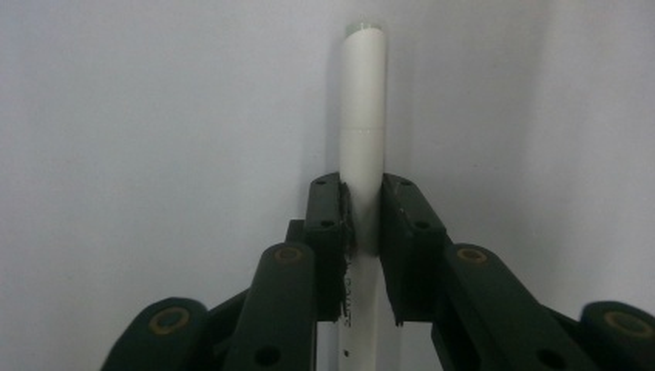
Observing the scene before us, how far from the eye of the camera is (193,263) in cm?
11.3

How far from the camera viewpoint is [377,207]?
0.294 ft

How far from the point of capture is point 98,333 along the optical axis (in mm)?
116

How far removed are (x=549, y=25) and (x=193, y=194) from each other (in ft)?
0.410

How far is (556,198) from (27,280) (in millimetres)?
182

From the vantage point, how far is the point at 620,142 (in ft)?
0.375

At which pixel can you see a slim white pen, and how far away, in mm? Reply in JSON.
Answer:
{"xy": [363, 116], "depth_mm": 94}

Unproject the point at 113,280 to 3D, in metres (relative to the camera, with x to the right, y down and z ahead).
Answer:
(-0.072, 0.032, 0.112)

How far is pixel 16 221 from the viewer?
10.6 centimetres

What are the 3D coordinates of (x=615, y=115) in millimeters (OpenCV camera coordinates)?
(97, -24, 112)

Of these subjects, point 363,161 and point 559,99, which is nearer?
point 363,161

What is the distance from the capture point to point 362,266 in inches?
3.58

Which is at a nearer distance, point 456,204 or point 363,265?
point 363,265

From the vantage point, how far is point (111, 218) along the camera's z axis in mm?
108

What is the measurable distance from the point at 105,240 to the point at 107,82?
0.165ft

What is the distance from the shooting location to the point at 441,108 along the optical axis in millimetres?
108

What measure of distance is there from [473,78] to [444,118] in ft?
0.050
